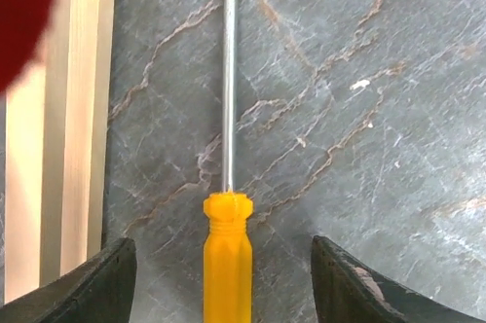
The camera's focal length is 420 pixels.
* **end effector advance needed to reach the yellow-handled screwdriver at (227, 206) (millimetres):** 8
